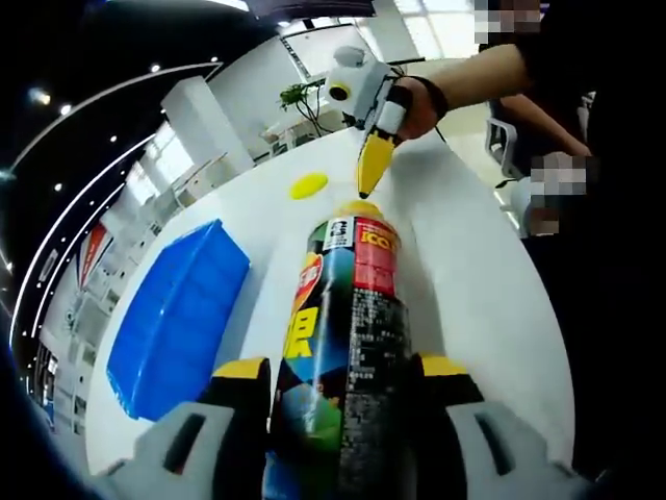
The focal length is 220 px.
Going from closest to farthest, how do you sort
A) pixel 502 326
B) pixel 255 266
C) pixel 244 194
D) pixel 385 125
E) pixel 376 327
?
1. pixel 376 327
2. pixel 502 326
3. pixel 385 125
4. pixel 255 266
5. pixel 244 194

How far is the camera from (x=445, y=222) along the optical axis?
194 mm

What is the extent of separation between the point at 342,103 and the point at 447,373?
0.283m

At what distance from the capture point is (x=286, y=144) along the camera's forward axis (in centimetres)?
202.7

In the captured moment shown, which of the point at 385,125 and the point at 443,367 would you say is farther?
the point at 385,125

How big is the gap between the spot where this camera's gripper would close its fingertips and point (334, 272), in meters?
0.045

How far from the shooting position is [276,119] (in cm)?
362.1

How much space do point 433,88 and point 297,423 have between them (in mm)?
334

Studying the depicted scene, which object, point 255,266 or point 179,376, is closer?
point 179,376

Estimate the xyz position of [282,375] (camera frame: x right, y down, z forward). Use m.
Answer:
(-0.024, 0.051, 0.079)

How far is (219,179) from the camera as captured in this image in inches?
112.10

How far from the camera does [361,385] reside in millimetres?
70

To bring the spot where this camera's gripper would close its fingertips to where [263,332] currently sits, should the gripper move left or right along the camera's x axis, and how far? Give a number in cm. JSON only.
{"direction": "left", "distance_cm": 6.8}

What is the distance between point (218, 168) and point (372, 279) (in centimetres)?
358.9

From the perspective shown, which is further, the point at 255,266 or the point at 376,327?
the point at 255,266

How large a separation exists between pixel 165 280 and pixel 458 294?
0.380m

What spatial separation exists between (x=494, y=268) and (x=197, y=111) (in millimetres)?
4507

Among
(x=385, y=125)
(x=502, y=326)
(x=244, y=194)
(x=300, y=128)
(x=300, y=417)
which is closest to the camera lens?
(x=300, y=417)

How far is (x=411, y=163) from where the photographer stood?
0.295 m

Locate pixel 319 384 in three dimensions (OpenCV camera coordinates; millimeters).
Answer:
(-7, 48, 70)

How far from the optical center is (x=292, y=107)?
2.083 metres

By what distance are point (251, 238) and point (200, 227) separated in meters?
0.095

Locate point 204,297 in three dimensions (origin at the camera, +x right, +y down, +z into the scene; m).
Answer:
(-0.137, 0.044, 0.187)

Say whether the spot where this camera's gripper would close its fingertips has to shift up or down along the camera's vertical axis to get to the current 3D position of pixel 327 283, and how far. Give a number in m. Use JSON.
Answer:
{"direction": "up", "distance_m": 0.036}

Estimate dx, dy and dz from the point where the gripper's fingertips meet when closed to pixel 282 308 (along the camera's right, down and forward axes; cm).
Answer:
(-5.2, 0.1, 7.3)

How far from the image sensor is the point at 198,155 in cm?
336.0

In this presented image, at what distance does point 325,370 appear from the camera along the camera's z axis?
74 millimetres
